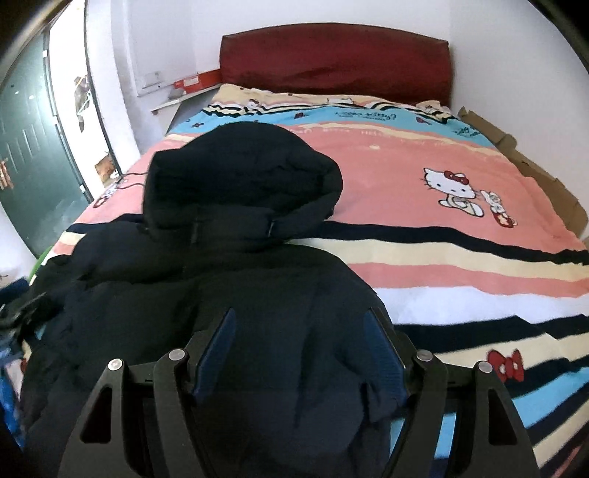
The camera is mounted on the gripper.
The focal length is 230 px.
| the bed at [459, 257] distance from viewpoint | 29.1cm |
| point [201, 208] distance from viewpoint | 31.1cm |
| point [231, 71] distance from viewpoint | 107.2cm |
| point [211, 118] distance from viewpoint | 93.4cm |
